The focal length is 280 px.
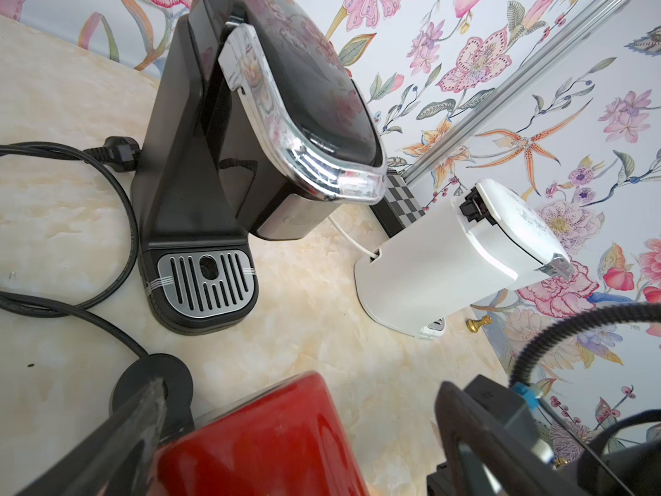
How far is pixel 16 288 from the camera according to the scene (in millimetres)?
197

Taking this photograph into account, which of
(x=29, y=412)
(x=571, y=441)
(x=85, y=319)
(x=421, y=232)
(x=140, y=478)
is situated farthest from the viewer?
(x=571, y=441)

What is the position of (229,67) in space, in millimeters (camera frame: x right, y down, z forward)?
(-57, -94, 148)

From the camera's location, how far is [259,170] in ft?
0.52

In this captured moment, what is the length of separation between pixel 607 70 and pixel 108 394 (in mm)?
985

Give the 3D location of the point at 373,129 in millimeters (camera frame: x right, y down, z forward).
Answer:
(27, -73, 186)

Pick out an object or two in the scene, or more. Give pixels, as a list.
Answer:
- red shell [265,433]

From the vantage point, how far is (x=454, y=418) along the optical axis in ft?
0.30

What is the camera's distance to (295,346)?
341 mm

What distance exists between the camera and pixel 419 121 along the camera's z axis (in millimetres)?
764

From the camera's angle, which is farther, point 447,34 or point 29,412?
point 447,34

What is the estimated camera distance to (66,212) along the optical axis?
0.24 m

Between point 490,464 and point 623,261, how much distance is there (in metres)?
0.75

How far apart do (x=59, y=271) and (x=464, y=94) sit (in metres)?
0.86

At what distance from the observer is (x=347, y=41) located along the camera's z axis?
51.4 centimetres

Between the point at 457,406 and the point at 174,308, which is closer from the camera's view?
the point at 457,406

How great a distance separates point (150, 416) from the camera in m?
0.08

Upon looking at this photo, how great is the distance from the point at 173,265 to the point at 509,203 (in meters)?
0.38
